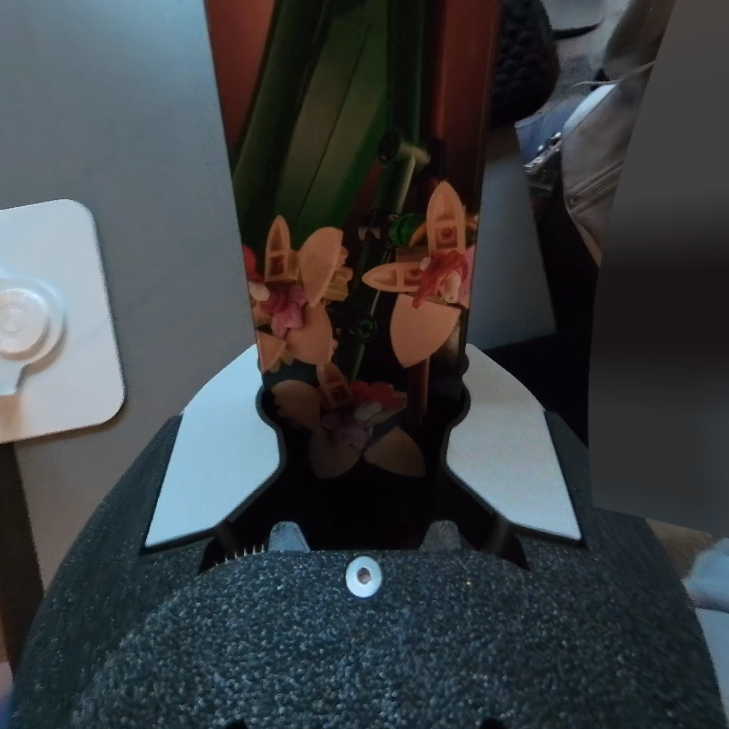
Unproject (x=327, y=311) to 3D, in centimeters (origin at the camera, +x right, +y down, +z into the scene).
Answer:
(-1.0, -1.4, 8.1)

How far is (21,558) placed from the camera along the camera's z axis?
0.305m

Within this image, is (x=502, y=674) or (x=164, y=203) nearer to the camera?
(x=502, y=674)

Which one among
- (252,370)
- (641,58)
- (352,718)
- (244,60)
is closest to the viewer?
(352,718)

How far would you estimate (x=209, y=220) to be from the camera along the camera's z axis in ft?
1.006

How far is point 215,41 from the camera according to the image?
0.202ft

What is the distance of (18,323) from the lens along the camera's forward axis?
0.967 feet

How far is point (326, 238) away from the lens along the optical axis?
0.074 meters

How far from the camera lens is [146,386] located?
30.6 centimetres

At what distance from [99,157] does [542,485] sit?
0.452m

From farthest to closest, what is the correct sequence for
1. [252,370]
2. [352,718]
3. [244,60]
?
[252,370]
[244,60]
[352,718]

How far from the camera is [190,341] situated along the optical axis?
0.307 meters

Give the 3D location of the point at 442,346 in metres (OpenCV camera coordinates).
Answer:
(0.021, -0.005, 0.084)

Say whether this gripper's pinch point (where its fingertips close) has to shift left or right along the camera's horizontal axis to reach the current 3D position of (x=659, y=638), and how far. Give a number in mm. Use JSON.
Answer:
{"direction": "right", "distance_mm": 44}

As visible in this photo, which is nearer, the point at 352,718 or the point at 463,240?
the point at 352,718

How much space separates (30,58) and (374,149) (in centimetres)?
48.7

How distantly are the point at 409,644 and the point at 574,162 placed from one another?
16.19 inches

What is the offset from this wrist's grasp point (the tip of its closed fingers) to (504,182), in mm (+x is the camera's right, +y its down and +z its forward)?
(141, -174, 164)

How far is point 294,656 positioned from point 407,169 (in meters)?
0.089

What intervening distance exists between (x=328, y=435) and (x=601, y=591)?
69 millimetres

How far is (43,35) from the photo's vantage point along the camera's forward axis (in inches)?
12.05

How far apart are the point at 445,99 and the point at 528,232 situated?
297 mm

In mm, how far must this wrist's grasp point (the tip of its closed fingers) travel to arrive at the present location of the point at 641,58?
359

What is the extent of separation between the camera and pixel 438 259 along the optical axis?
7.5cm

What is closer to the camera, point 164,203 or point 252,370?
point 252,370

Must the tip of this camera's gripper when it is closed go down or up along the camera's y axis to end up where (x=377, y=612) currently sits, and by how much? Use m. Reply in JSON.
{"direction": "down", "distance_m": 0.046}

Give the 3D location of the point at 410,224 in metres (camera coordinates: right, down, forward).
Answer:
(0.011, -0.033, 0.072)
